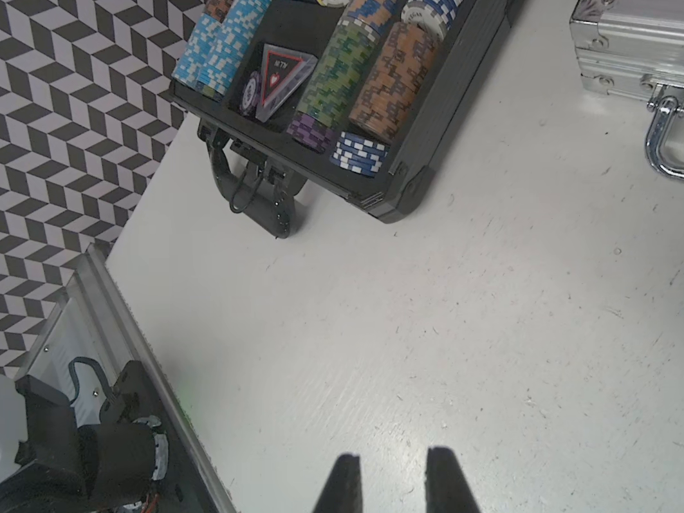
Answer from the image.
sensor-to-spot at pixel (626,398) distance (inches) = 8.9
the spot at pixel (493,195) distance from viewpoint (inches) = 11.2
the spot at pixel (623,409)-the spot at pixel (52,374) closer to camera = spot at pixel (623,409)
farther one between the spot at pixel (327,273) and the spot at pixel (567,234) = spot at pixel (327,273)
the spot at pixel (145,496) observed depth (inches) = 14.8
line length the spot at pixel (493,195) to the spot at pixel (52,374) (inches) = 21.4
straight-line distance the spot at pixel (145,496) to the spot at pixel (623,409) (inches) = 14.1
